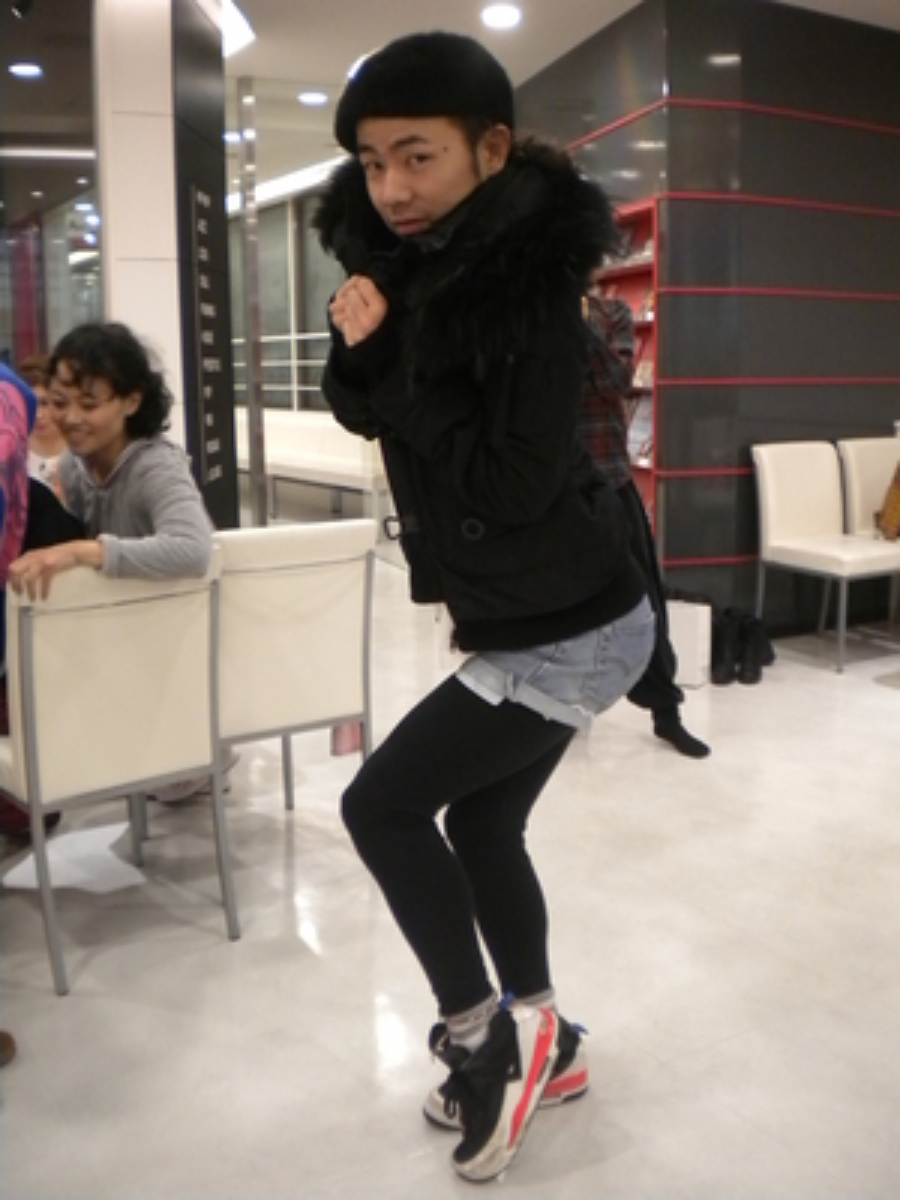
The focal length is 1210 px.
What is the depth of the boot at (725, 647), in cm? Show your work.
Edges: (727, 608), (723, 685)
True size: about 30.8 cm
Apparent size = sqrt((727 - 723)^2 + (685 - 608)^2) = 77 px
Distance = focal length * true size / apparent size = 1210 * 30.8 / 77 = 484.0 cm
